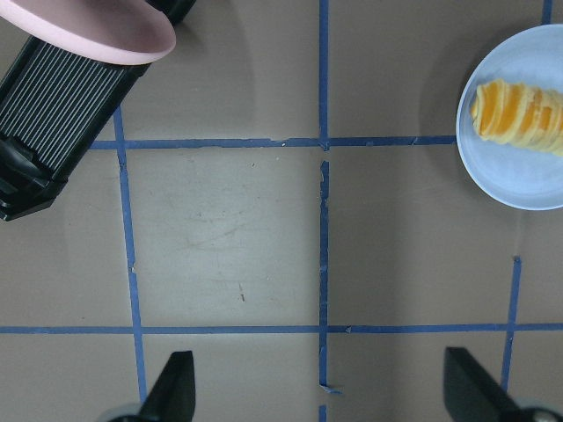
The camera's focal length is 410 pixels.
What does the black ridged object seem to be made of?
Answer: It seems to be made of plastic or a similar hard material.
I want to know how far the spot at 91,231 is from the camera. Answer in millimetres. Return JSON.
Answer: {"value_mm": 513}
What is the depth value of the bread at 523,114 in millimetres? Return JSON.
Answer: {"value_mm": 449}
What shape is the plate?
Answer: Round
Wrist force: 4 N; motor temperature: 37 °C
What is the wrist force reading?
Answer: 4 N
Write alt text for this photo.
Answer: A view from above of a tabletop marked with a blue grid, with a yellow-striped item on a white plate at right and black and pink objects at upper left.
